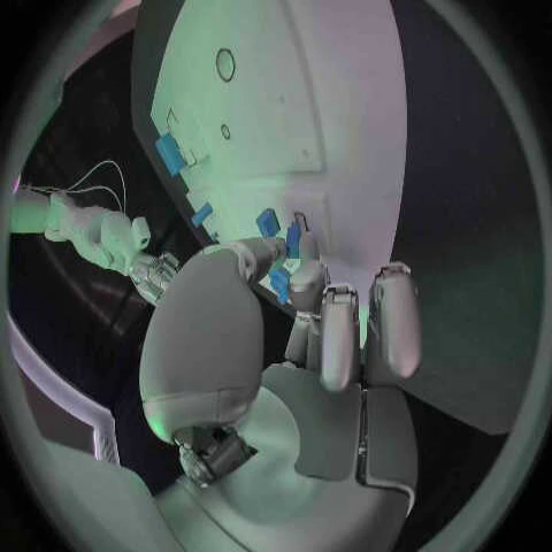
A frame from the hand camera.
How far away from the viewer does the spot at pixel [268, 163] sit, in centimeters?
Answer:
11.5 centimeters.
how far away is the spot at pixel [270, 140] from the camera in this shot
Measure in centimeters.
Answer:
9.9 centimeters.
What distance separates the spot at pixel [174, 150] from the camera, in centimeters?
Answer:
19.3 centimeters.
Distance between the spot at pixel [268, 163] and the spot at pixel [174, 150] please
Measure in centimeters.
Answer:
20.7 centimeters.
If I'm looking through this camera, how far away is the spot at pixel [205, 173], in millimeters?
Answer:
202 millimeters.
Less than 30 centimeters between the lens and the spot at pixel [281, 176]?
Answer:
Yes.
